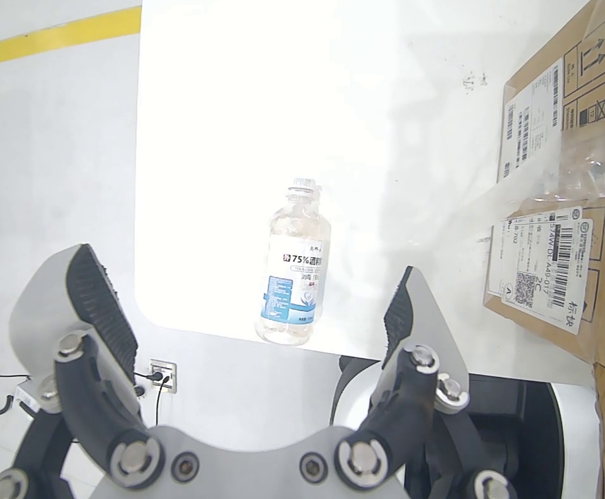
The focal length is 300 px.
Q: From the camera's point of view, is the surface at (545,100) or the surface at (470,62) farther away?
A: surface at (470,62)
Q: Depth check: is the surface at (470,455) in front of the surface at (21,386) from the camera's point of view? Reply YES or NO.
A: YES.
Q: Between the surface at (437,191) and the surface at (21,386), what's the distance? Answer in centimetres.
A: 167.4
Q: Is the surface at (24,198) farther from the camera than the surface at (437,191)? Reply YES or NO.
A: YES.
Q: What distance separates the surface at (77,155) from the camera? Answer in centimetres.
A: 104.0
